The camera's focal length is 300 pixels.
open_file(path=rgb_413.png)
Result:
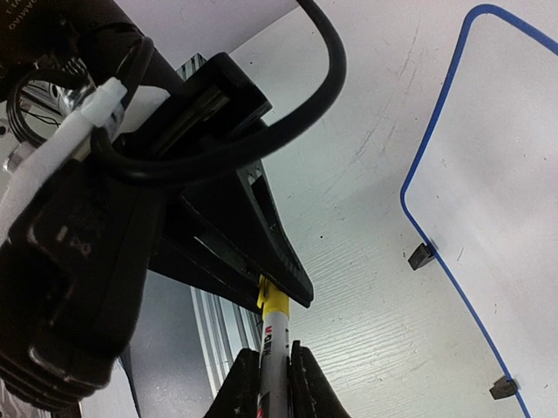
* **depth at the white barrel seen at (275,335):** 0.10 m.
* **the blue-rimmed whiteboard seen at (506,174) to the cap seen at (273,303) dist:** 0.17 m.
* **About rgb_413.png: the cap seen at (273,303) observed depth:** 0.12 m.
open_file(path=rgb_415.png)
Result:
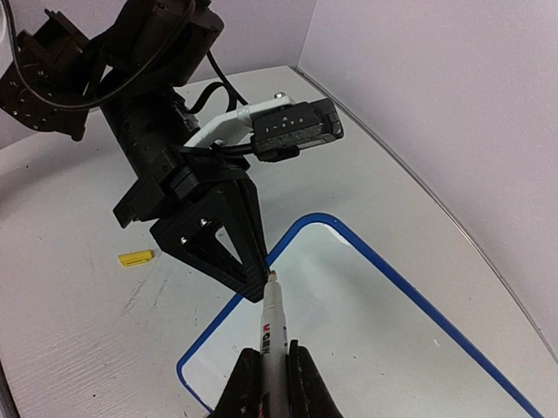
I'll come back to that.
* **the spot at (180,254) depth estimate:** 0.19 m.
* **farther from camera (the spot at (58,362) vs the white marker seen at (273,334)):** The spot at (58,362).
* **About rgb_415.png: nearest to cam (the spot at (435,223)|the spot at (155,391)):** The spot at (155,391).
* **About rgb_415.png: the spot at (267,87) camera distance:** 0.61 m.
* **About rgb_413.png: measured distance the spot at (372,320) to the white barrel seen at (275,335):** 0.23 m.
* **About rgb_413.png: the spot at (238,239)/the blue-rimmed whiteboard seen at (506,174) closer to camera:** The spot at (238,239).
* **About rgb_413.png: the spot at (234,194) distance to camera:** 0.11 m.
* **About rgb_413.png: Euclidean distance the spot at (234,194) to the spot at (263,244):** 0.02 m.
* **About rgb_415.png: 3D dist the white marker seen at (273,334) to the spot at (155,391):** 0.24 m.
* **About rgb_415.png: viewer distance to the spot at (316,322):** 0.18 m.
